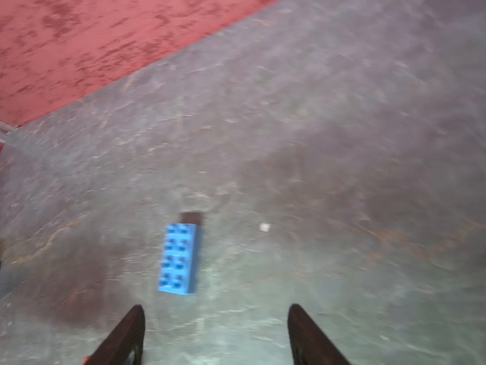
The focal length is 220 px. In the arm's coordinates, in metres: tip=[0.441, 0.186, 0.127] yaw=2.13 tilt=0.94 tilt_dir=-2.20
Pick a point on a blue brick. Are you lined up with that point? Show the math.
Blue brick: pixel (179, 259)
Where the gripper would land if lowered vertically: (277, 305)
Offset right in the picture ≈ -0.087 m
Offset up in the picture ≈ 0.036 m
Picture right, in the arm's axes = (cos(yaw), sin(yaw)) = (cos(2.13), sin(2.13)) = (-0.531, 0.848)
Picture up, in the arm's axes = (-sin(yaw), cos(yaw)) = (-0.848, -0.531)
Move = offset right × picture right + offset up × picture up = -0.087 × (-0.531, 0.848) + 0.036 × (-0.848, -0.531) = (0.016, -0.093) m
New position = tip + move = (0.441, 0.186) + (0.016, -0.093) = (0.457, 0.093) m
Distance to move = √(0.016² + (-0.093)²) = 0.094 m
Lined up (within 0.02 m)? 0.094 ≥ 0.02, so no
